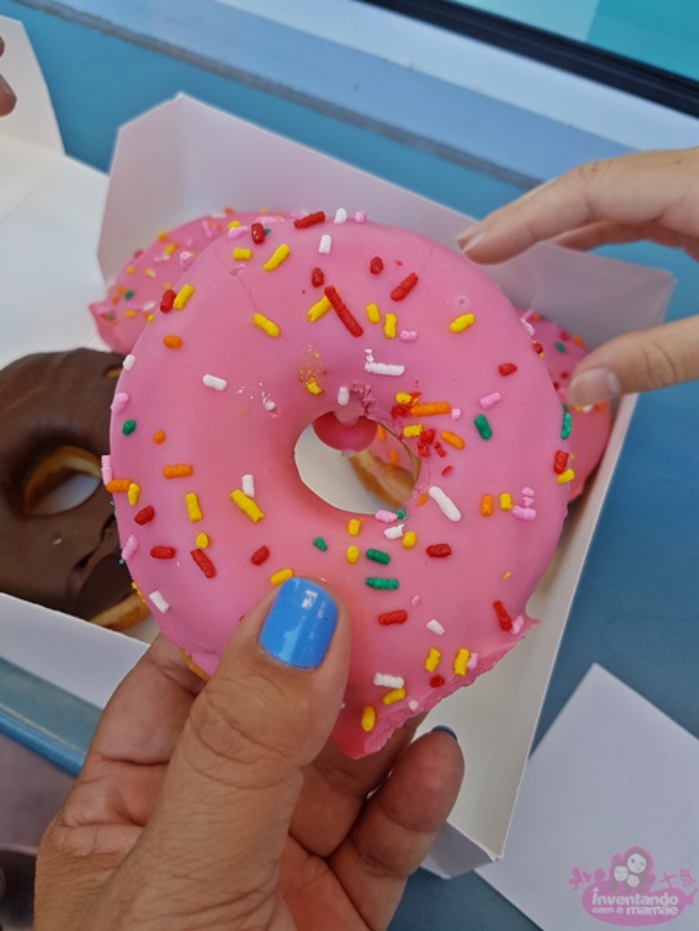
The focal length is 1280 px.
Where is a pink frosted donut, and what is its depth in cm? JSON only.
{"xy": [347, 368], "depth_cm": 24.5}
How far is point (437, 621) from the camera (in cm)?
22.8
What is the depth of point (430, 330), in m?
0.240
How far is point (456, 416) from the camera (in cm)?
23.7
